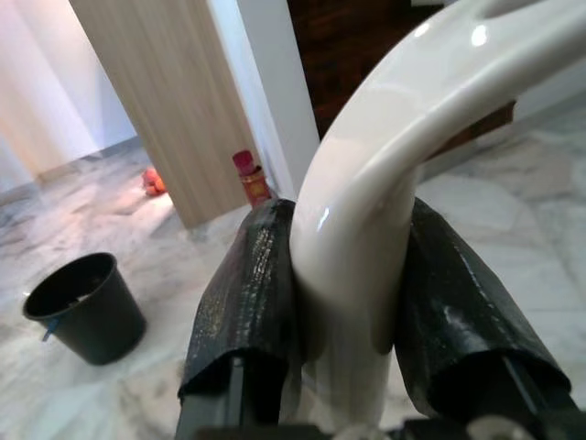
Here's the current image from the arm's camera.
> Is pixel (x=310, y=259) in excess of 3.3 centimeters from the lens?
Yes.
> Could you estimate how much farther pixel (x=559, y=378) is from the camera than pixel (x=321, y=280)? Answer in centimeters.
2.5
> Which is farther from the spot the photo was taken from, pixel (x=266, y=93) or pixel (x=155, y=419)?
pixel (x=266, y=93)
